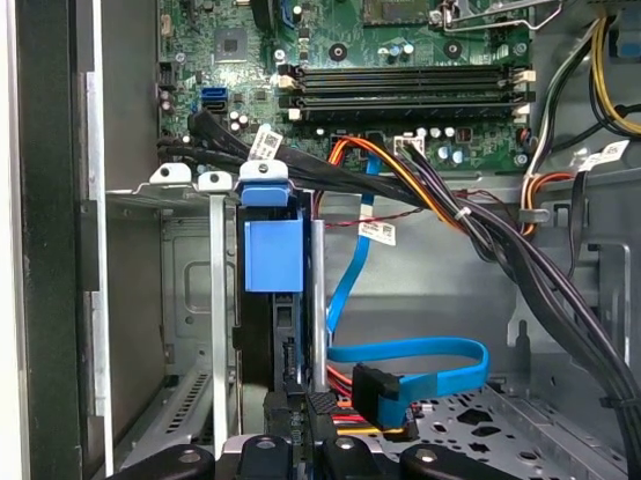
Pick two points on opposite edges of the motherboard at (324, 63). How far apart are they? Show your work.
True span ≈ 24.3 cm
Edges: (160, 63), (529, 63)
Apparent span = 529 − 160 = 369 px
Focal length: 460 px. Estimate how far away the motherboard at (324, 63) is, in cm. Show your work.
Depth = focal length × true span ÷ apparent span = 460 × 24.3 ÷ 369 = 30.3 cm
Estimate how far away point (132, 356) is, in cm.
24.6
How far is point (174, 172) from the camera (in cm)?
16.8
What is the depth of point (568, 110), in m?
0.30
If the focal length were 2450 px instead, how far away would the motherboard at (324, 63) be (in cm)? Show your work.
Depth = focal length × true span ÷ apparent span = 2450 × 24.3 ÷ 369 = 161.3 cm
